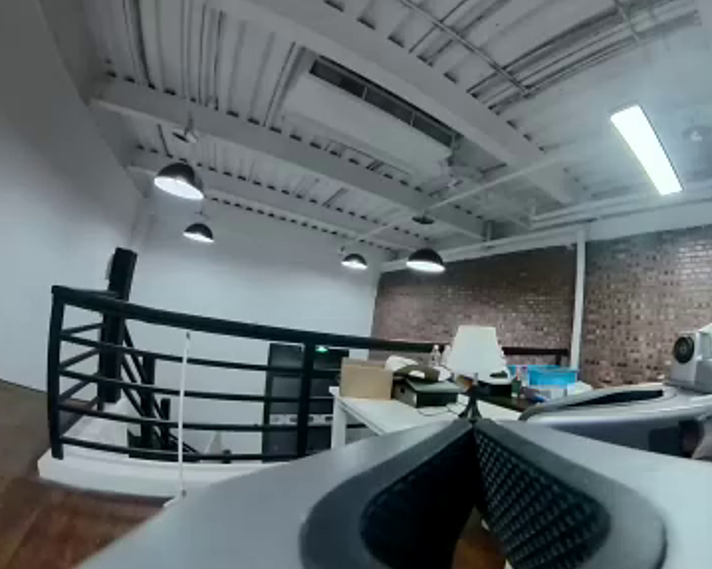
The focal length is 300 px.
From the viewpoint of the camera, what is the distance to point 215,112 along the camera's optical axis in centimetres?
321.4

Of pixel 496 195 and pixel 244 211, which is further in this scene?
pixel 244 211

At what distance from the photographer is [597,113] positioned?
1768 mm

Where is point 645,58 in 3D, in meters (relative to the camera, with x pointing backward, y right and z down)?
(-1.087, 1.812, -1.630)

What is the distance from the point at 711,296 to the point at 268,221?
26.183ft

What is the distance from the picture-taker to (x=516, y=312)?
12.991 feet

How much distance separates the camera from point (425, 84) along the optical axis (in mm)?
1942

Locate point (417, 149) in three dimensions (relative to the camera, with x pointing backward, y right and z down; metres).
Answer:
(-2.641, 0.517, -1.272)

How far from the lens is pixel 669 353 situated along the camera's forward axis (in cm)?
190.1

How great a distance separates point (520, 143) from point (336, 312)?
19.973 feet

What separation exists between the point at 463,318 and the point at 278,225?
15.626ft

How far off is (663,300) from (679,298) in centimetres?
17.9

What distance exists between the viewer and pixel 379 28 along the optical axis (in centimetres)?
179.6

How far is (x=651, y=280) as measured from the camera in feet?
7.207

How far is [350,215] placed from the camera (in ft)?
19.978

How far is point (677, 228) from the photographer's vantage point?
1962mm

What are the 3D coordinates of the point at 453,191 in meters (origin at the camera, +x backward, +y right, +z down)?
(-4.009, 1.327, -1.353)

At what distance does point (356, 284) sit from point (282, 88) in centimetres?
564.0

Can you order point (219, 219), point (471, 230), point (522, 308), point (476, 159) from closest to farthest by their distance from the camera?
point (476, 159)
point (522, 308)
point (471, 230)
point (219, 219)

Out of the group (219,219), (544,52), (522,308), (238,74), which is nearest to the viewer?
(544,52)

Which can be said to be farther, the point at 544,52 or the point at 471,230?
the point at 471,230

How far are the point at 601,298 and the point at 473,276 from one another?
7.910 ft

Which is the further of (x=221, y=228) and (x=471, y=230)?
(x=221, y=228)
